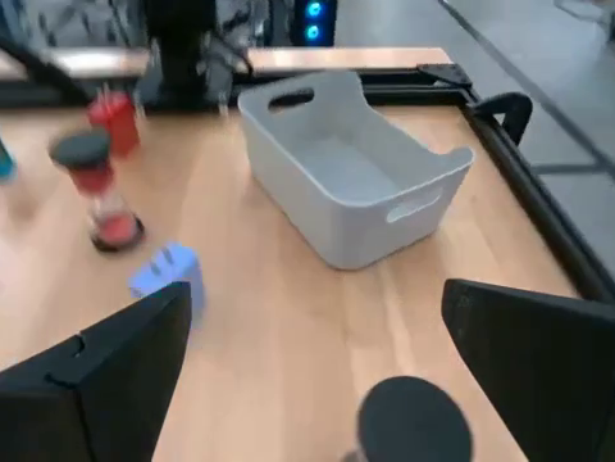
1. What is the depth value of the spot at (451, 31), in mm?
approximately 3111 mm
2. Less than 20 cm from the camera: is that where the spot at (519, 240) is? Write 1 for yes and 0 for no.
0
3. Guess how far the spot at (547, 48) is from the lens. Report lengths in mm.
approximately 2925 mm
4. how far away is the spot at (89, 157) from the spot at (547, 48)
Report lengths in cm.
approximately 340.4 cm
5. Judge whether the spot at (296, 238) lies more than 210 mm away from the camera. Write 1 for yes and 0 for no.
1
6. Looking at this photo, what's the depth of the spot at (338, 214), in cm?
approximately 30.7 cm
